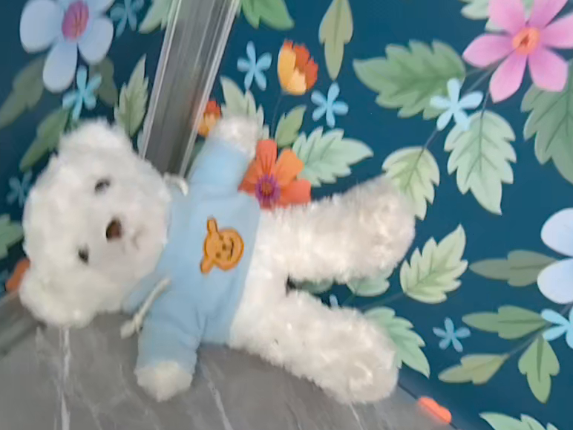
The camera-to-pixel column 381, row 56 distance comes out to 42.0 centimetres.
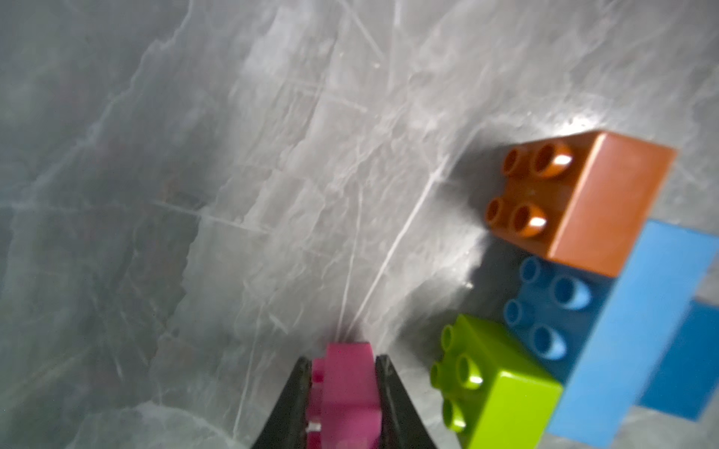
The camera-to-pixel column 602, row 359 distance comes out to 6.6 centimetres.
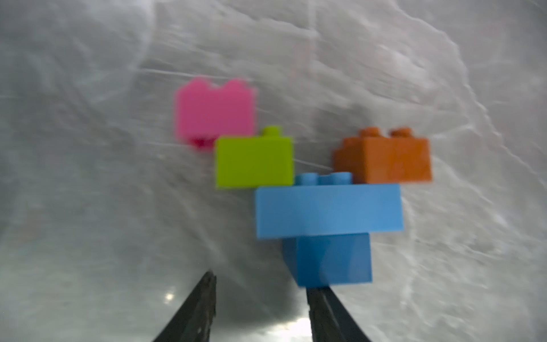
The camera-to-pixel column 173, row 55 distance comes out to 10.9 centimetres.
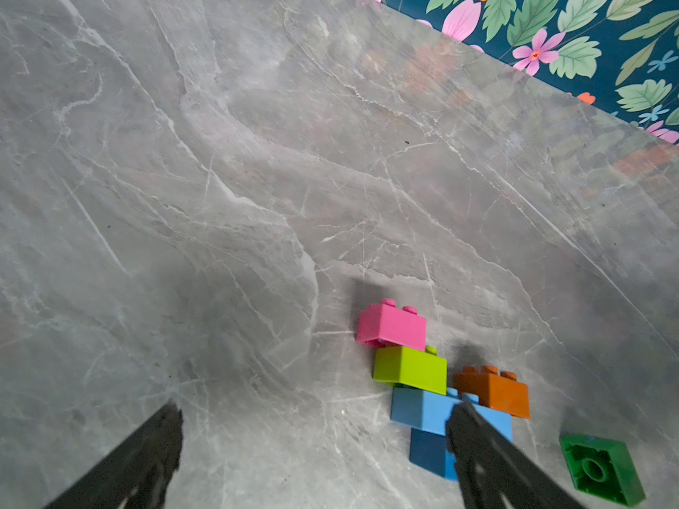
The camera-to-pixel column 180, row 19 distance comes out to 22.5 centimetres.
